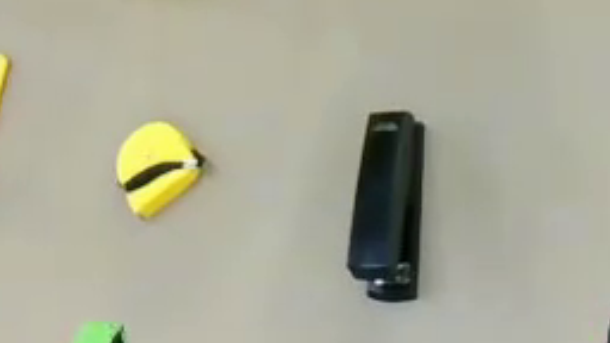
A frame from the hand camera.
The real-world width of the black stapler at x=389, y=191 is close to 40 millimeters.
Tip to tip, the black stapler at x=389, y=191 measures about 120 millimeters.
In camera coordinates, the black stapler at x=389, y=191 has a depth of 528 millimeters.
